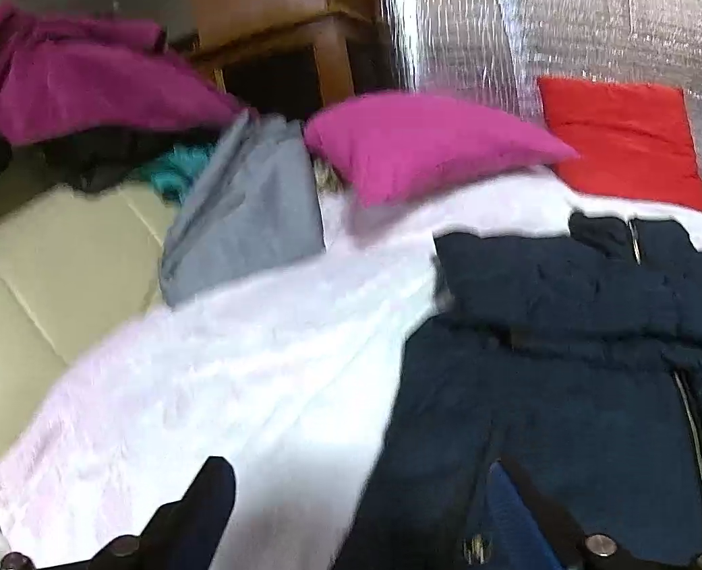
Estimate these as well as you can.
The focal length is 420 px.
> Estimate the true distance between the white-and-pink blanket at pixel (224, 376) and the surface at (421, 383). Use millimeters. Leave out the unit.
200
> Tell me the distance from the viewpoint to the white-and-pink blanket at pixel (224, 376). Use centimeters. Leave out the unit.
39.1
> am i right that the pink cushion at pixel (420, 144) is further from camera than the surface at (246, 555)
yes
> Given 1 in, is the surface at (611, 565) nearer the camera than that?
no
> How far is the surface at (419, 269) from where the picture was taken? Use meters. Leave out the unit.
0.511
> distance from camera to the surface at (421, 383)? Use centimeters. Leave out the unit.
30.9
